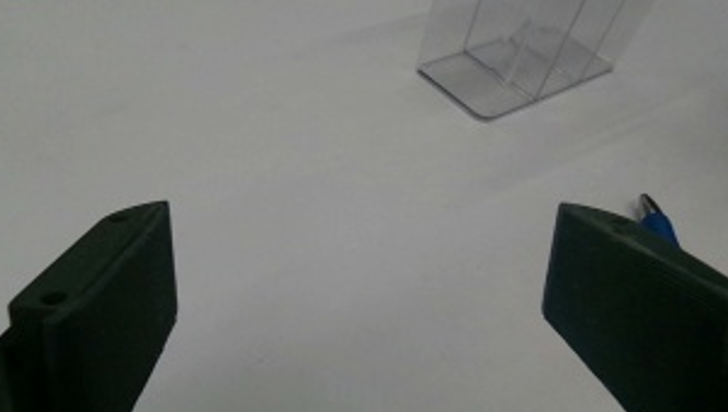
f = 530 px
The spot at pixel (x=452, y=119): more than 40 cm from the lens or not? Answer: Nope
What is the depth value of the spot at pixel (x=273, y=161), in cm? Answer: 23.7 cm
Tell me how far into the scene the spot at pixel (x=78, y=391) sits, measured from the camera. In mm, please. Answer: 66 mm
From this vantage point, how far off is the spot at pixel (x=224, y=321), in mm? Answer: 177 mm
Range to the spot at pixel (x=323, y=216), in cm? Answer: 21.9 cm
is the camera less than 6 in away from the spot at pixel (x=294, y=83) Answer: Nope
